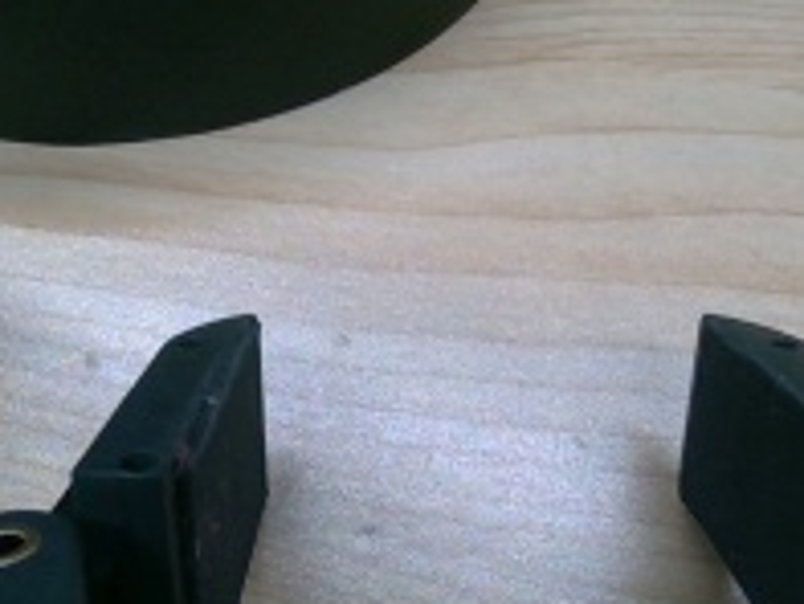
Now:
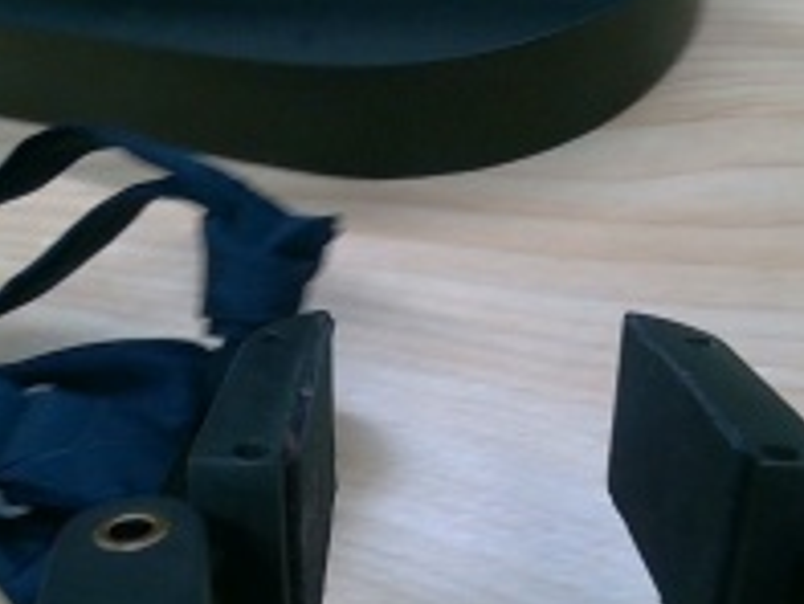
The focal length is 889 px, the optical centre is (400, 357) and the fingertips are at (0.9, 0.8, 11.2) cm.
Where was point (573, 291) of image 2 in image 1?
[325, 316]
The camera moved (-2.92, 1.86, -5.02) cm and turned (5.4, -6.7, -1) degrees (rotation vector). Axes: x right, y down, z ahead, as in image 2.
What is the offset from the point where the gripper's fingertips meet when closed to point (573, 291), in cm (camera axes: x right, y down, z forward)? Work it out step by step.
In image 1: (325, 316)
Lens distortion: small
Without the rotation = (325, 316) rotated by (-5.4, 6.7, 1) degrees = (429, 400)
Shift in x = 429 - 573 = -144 px
Pixels from centre = 429 - 400 = 29 px
Depth = (focal length * move right - pixels from centre * move ahead) / shift = (889 * (-2.92) - 29 * (-5.02)) / (-144) = (-2595.88 - (-145.58)) / (-144) = -2450.3 / (-144) = 17.0 cm
Right of the camera = (x - centre x) * depth / focal length = (573 - 400) * 17.0 / 889 = 3.3 cm
Down from the camera = (y - centre y) * depth / focal length = (291 - 357) * 17.0 / 889 = -1.3 cm
Offset = (right, down, depth) - fingertips = (3.3, -1.3, 17.0) - (0.9, 0.8, 11.2) = (2.4, -2.1, 5.8) cm
Would closing now pinch that exact spot? no
